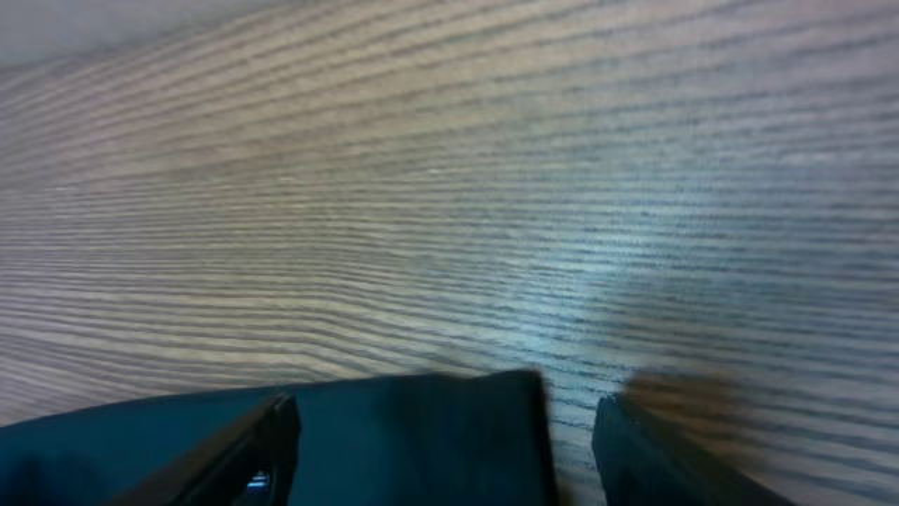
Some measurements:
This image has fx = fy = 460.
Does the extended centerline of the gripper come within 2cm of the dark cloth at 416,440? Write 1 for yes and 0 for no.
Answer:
0
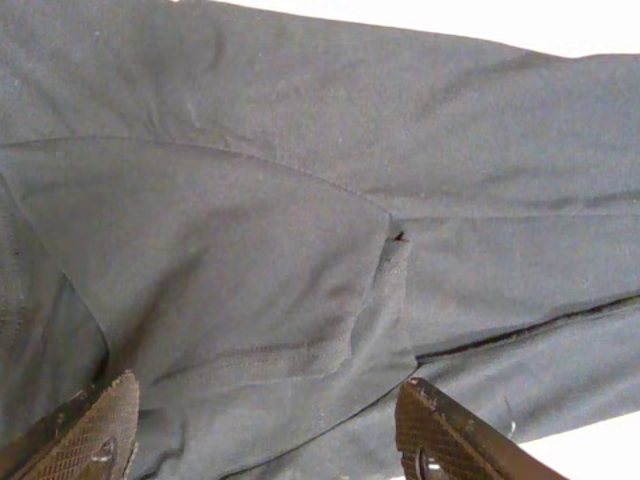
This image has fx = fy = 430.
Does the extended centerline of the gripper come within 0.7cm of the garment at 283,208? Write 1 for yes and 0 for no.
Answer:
0
